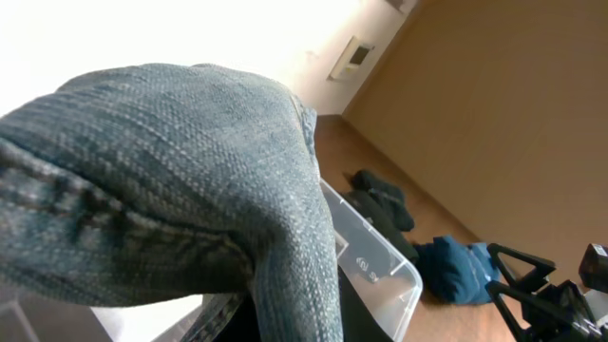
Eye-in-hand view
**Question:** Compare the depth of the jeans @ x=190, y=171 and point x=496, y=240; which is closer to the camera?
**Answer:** jeans @ x=190, y=171

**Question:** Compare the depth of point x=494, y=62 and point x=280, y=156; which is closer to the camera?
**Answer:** point x=280, y=156

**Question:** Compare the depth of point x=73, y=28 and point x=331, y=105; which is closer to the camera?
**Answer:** point x=73, y=28

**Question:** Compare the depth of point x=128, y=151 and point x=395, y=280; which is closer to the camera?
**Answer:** point x=128, y=151

